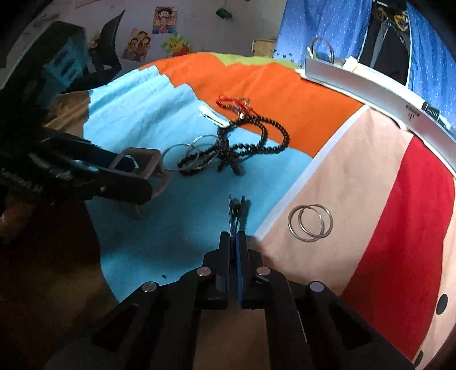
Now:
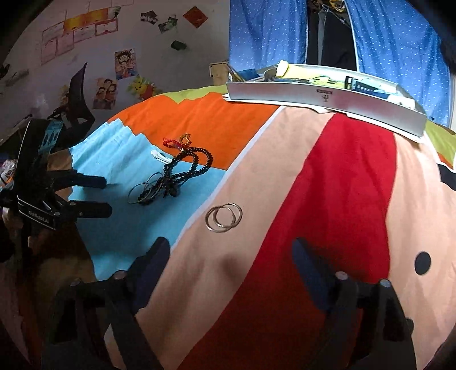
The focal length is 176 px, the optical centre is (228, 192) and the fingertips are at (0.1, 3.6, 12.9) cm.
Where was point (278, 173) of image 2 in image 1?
[371, 183]
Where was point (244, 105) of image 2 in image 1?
[323, 88]
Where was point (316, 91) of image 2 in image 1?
[405, 106]
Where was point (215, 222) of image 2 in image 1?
[300, 226]
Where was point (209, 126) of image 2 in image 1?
[280, 98]
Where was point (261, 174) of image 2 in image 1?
[352, 177]
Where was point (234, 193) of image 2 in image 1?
[322, 192]
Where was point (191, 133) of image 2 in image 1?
[253, 99]
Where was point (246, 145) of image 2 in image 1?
[332, 135]
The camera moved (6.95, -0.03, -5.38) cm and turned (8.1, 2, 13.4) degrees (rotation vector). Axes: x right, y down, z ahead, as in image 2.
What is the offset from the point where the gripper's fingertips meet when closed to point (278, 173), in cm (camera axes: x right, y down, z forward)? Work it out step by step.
Same point in image 1: (371, 183)
Lens distortion: too large to triangulate
Depth by eye ≈ 18.4 cm
Right of the camera ≈ 5.4 cm
Down from the camera ≈ -2.0 cm
Offset = (right, down, depth) - fingertips = (5.4, -2.0, 18.4) - (0.1, 3.6, 12.9) = (5.3, -5.6, 5.5) cm
If I closed now, would that point be between the fingertips? no
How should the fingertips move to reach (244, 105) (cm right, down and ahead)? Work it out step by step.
Same point in image 1: (323, 88)
Lens distortion: too large to triangulate
Depth by eye ≈ 28.1 cm
Right of the camera ≈ 2.8 cm
Down from the camera ≈ -15.3 cm
Offset = (right, down, depth) - fingertips = (2.8, -15.3, 28.1) - (0.1, 3.6, 12.9) = (2.7, -18.9, 15.2) cm
If I closed now, would that point be between the fingertips? no
